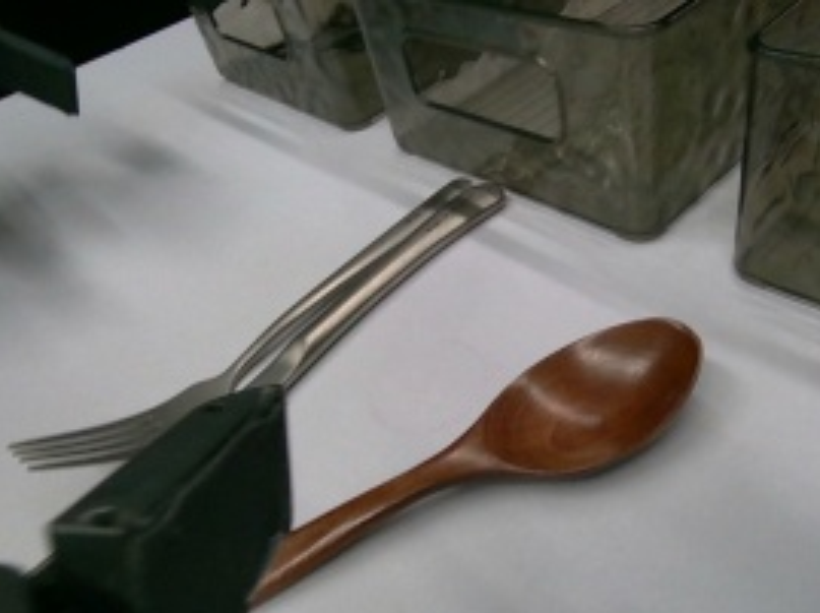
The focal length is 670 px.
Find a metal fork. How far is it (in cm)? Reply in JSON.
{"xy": [309, 327], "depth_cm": 23.7}
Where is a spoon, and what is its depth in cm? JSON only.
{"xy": [583, 410], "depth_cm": 17.5}
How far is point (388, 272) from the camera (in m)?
0.25
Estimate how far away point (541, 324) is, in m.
0.22
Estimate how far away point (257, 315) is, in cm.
25.2
